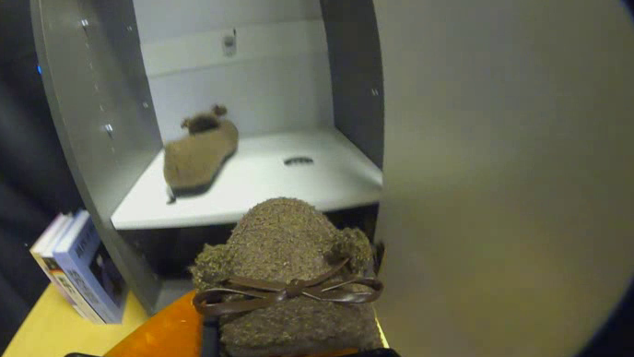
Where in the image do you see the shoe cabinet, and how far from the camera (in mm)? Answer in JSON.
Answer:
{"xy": [76, 93], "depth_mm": 244}

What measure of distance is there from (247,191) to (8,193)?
0.783 m

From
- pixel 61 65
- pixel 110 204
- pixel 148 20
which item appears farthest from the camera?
pixel 148 20

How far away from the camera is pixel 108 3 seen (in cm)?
29.3

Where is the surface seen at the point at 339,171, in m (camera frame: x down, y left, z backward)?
(-0.011, -0.031, -0.408)

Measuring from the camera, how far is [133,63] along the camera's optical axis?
1.300ft

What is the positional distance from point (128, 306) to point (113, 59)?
0.520 metres

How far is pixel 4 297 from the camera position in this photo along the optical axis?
53.1 cm

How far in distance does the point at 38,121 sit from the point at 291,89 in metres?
0.629

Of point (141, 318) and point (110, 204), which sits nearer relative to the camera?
point (110, 204)

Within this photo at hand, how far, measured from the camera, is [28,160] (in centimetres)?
51.5

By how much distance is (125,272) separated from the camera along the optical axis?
1.013 ft

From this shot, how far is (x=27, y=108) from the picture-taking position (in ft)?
1.526

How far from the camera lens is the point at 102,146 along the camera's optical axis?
0.981ft

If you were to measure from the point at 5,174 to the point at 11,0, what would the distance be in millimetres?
572

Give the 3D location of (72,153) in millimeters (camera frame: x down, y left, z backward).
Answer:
(-27, 247, -235)

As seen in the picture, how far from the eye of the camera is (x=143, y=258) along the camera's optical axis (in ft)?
1.166

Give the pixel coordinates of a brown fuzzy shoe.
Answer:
(288,276)

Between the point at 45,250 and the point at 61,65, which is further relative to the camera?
the point at 45,250
